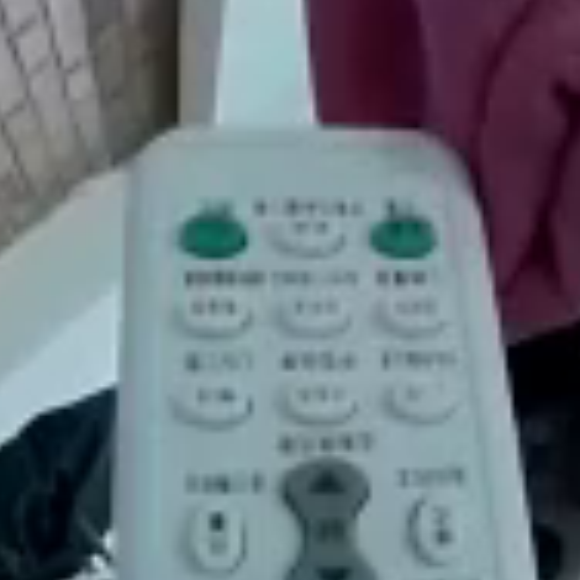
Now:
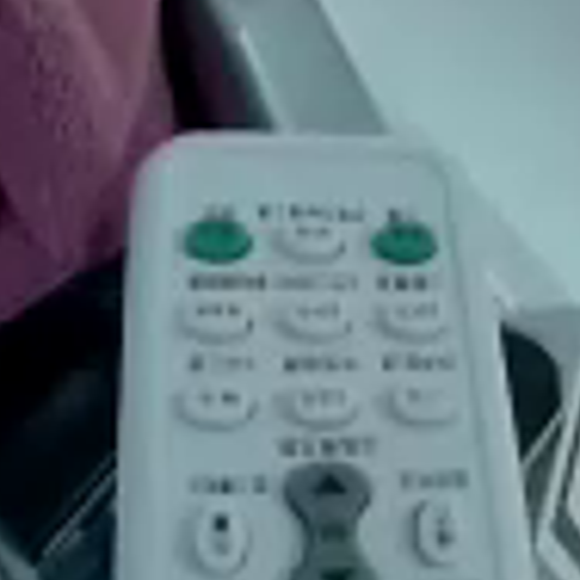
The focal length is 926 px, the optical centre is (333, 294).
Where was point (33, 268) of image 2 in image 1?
moved
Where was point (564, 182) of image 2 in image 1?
out of view
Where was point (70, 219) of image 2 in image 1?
hidden
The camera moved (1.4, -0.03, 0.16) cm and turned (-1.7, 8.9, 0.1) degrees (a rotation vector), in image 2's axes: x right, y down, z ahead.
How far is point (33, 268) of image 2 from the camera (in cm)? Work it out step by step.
Match in image 1: it moved, so can't triangulate
Estimated depth ≈ 13.6 cm
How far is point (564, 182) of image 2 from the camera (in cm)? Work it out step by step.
Match in image 1: out of view, so can't triangulate
Estimated depth ≈ 224.2 cm
